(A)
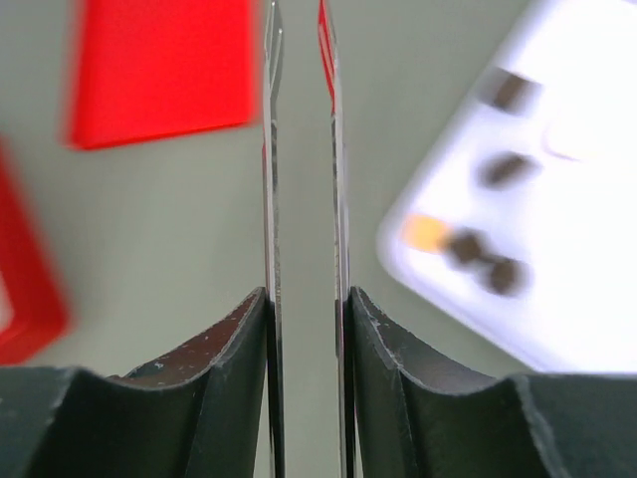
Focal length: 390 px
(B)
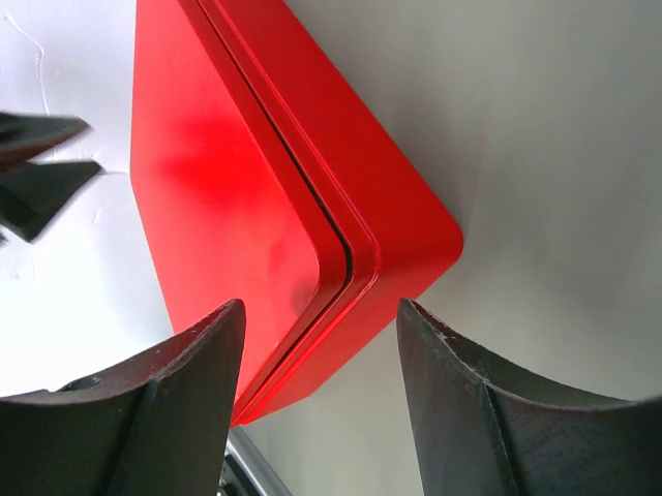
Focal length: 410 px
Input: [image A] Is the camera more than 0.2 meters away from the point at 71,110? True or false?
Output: True.
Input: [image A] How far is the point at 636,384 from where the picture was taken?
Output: It's 0.035 meters away.
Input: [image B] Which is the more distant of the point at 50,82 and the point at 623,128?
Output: The point at 50,82, it's more distant.
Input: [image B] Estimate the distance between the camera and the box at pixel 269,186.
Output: Estimated at 0.157 meters.
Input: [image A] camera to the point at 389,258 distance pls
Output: I'd estimate 0.310 meters.
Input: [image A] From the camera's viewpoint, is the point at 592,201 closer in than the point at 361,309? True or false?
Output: False.
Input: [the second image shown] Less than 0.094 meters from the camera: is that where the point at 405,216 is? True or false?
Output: False.
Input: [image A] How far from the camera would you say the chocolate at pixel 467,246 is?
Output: It's 0.293 meters away.
